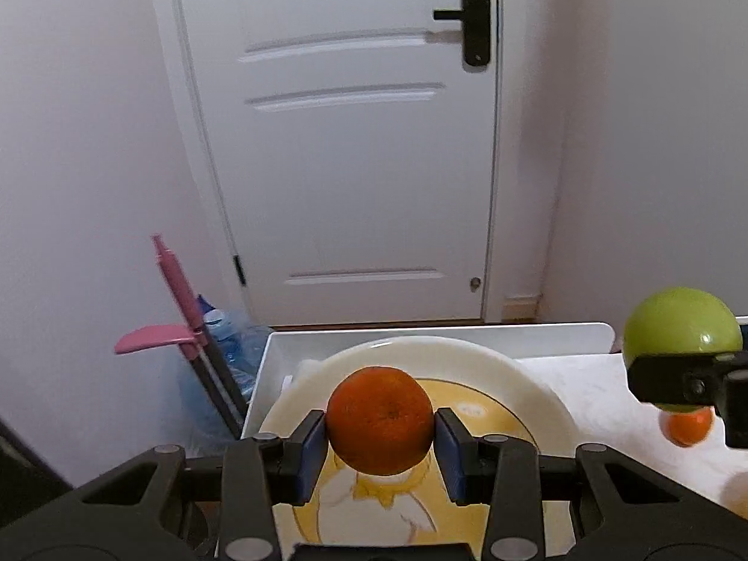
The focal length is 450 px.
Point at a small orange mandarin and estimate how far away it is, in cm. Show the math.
Position in the image: (380, 421)
Opposite edges: (325, 421), (434, 421)
Size in the image = 434 - 325 = 109 px
Real size: about 3.4 cm
Depth = focal length * real size / size in the image = 450 * 3.4 / 109 = 14.0 cm
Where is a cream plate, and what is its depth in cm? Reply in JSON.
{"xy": [515, 377], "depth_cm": 30.0}
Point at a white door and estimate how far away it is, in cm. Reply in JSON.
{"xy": [340, 112], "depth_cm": 103.3}
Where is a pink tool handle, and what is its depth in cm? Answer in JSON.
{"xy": [175, 286], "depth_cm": 41.1}
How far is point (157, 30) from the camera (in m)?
0.833
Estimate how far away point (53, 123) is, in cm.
55.2
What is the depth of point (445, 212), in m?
1.222
